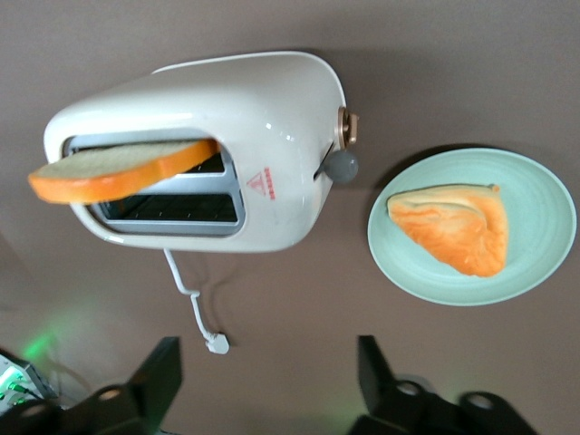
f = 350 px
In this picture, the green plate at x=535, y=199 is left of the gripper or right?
Confirmed: right.

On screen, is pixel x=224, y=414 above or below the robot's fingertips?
In the 2D image, pixel x=224, y=414 is below the robot's fingertips.

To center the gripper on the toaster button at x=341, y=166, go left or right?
I'm going with right.

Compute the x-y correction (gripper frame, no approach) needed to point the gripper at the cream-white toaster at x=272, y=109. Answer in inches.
The gripper should go 0.2 inches left and 4.4 inches up.

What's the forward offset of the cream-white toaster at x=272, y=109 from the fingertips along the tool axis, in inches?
It's 3.2 inches.

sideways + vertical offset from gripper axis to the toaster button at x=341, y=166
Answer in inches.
The sideways and vertical offset from the gripper's axis to the toaster button at x=341, y=166 is 1.7 inches right and 3.0 inches up.

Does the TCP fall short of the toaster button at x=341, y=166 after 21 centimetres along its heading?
no

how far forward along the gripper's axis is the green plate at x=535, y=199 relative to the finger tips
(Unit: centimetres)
Approx. 20.0 centimetres.

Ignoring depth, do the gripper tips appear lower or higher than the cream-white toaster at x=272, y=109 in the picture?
In the picture, the gripper tips appear lower than the cream-white toaster at x=272, y=109.

